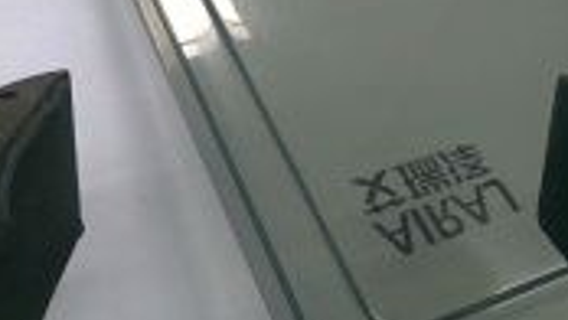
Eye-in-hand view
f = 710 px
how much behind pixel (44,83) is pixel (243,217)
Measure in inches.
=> about 1.3 in
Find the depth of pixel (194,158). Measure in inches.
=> about 5.2 in
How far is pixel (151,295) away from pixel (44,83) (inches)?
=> about 1.7 in
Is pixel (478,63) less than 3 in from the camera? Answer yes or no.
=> no
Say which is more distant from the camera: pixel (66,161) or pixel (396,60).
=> pixel (396,60)
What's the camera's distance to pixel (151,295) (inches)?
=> about 4.7 in
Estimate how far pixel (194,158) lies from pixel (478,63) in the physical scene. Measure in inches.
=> about 2.6 in
